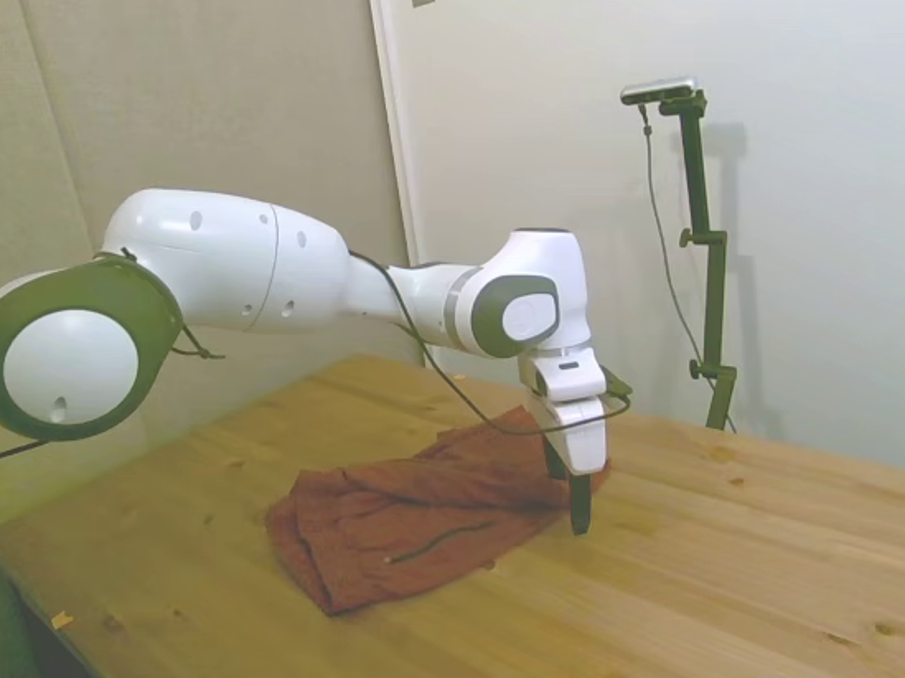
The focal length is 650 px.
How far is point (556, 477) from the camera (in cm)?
81.8
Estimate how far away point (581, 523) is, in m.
0.733
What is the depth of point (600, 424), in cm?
66.7
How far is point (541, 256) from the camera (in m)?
0.684
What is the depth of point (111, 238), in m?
0.460
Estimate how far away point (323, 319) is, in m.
0.536
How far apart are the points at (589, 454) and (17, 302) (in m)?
0.517
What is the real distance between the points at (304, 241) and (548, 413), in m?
0.382
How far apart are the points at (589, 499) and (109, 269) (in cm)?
54.6
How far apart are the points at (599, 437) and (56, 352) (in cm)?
49.6
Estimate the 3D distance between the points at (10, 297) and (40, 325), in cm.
3.5
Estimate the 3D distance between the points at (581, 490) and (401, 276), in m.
0.311
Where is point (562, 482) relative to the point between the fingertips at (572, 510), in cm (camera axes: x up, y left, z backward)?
2.3, 0.6, -3.7
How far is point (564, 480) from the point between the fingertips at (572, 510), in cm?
4.4
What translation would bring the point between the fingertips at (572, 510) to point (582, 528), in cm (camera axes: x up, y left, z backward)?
-0.4, -0.2, 4.8
